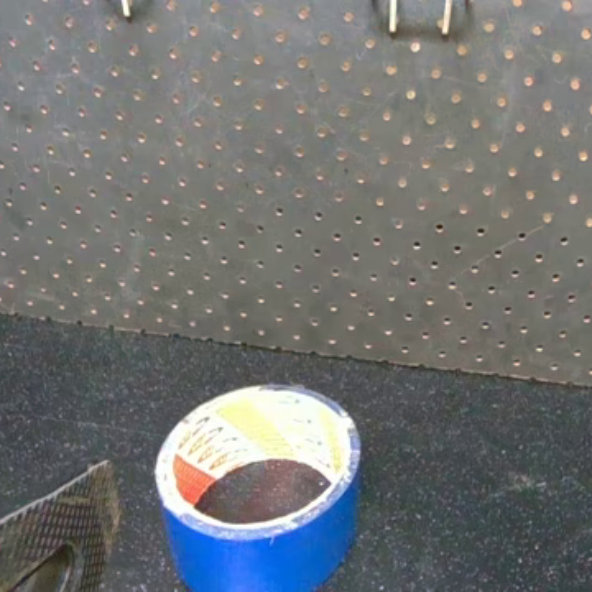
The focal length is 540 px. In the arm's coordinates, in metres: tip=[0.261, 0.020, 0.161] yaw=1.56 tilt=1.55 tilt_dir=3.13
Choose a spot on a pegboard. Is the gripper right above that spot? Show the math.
Pegboard: at (555, 194)
Where the gripper would land: below the image
Offset right in the image ≈ 0.106 m
Offset up in the image ≈ 0.238 m
Image right, in the arm's axes = (cos(yaw), sin(yaw)) = (cos(1.56), sin(1.56)) = (0.011, 1.000)
Image up, in the arm's axes = (-sin(yaw), cos(yaw)) = (-1.000, 0.011)
Move = offset right * image right + offset up * image up = 0.106 * (0.011, 1.000) + 0.238 * (-1.000, 0.011) = (-0.237, 0.109) m
Target = tip + move = (0.261, 0.020) + (-0.237, 0.109) = (0.024, 0.129) m
Distance to move = sqrt((-0.237)^2 + 0.109^2) = 0.261 m
Lined up (within 0.02 m)? 0.261 >= 0.02, so no
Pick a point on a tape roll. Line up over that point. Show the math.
Tape roll: at (259, 457)
Where the gripper would land: below the image
Offset right in the image ≈ -0.055 m
Offset up in the image ≈ 0.144 m
Image right, in the arm's axes = (cos(yaw), sin(yaw)) = (cos(1.56), sin(1.56)) = (0.011, 1.000)
Image up, in the arm's axes = (-sin(yaw), cos(yaw)) = (-1.000, 0.011)
Move = offset right * image right + offset up * image up = -0.055 * (0.011, 1.000) + 0.144 * (-1.000, 0.011) = (-0.145, -0.053) m
Target = tip + move = (0.261, 0.020) + (-0.145, -0.053) = (0.116, -0.033) m
Distance to move = sqrt((-0.145)^2 + (-0.053)^2) = 0.154 m
Lined up already (within 0.02 m)? 0.154 >= 0.02, so no
